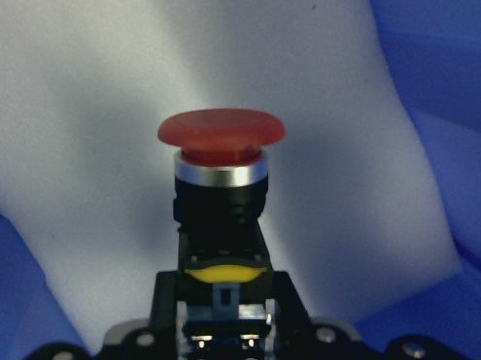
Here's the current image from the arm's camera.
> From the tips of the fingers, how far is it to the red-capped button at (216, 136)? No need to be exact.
6 centimetres.
